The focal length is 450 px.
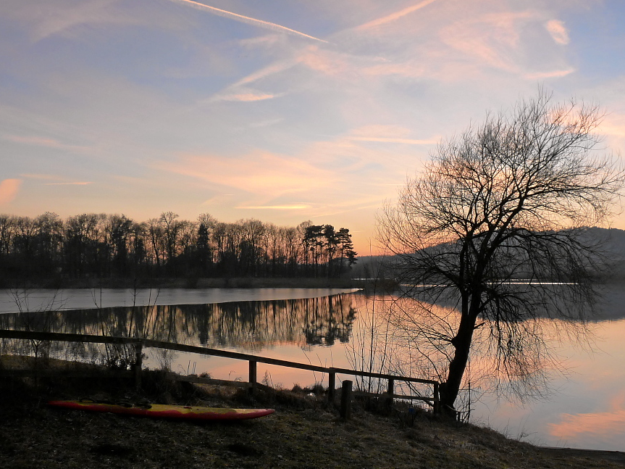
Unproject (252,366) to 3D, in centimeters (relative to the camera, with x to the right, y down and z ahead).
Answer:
(-119, 261, 899)

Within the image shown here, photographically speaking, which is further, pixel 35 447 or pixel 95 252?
pixel 95 252

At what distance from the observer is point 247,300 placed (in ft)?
146

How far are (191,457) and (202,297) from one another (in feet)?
139

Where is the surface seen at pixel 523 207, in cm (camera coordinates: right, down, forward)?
(621, -79, 1343)

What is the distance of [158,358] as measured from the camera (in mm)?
14550

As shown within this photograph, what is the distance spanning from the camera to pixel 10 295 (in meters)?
37.1

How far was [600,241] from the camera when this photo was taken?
42.3 feet

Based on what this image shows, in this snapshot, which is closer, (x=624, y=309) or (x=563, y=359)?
(x=563, y=359)

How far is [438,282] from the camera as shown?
48.0 feet

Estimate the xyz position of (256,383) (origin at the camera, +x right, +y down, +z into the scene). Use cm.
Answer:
(-113, 297, 909)

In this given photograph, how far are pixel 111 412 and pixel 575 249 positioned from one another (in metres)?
12.5

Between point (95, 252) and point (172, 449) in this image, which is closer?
point (172, 449)

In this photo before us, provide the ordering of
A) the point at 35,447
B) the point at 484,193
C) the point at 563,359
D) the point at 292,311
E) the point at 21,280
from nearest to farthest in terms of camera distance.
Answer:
the point at 35,447 < the point at 484,193 < the point at 563,359 < the point at 292,311 < the point at 21,280

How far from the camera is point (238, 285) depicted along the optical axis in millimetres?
67251

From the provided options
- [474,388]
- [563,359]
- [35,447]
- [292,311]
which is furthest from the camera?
[292,311]

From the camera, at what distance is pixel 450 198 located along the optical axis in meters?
14.1

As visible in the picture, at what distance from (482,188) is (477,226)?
1.17 m

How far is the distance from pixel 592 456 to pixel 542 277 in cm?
473

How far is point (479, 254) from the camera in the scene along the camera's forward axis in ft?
44.4

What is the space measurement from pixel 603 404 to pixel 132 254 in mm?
75660

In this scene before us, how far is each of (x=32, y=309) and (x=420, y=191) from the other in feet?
81.6

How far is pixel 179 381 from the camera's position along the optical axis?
26.6 ft
